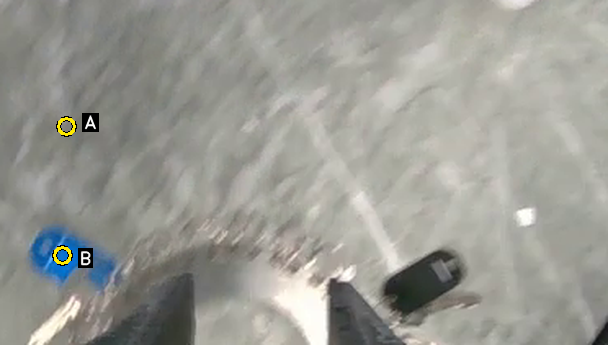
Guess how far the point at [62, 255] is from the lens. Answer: I'd estimate 14.0in.
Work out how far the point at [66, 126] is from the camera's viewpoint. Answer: The camera is 14.4in from the point at [66, 126].
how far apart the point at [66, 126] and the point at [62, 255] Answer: Around 2.6in.
